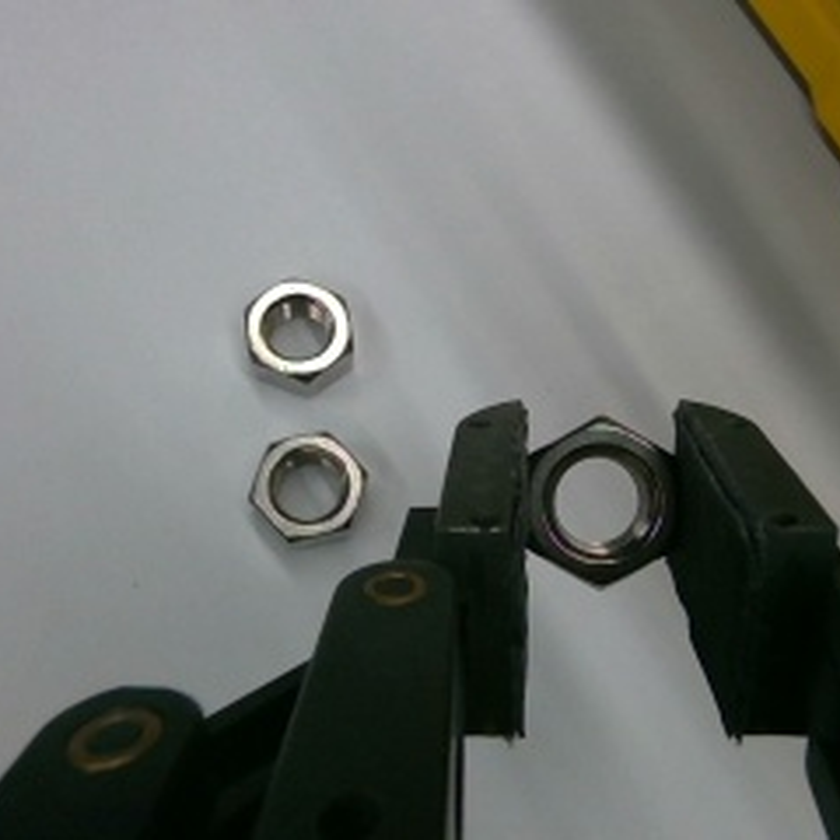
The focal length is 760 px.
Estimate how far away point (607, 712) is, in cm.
16.1
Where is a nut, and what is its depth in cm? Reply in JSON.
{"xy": [295, 299], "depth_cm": 16.0}
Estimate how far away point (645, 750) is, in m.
0.161
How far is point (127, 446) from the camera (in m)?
0.152
